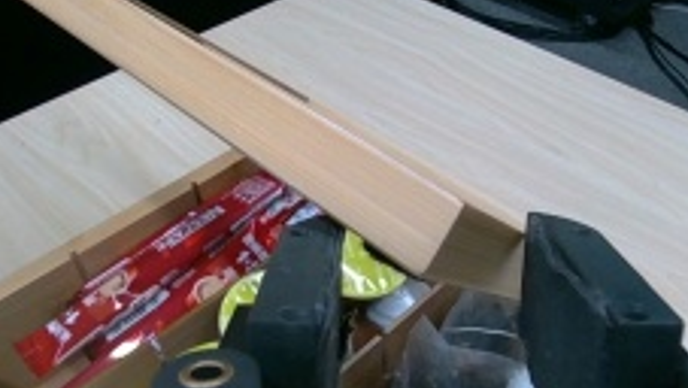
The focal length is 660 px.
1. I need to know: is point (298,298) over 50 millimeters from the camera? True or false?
true
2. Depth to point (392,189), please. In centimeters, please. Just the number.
8.6
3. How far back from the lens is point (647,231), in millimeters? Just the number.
417
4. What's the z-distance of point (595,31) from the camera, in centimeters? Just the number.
180.3
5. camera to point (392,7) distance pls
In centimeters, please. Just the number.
65.4
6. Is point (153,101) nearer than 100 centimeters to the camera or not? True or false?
true
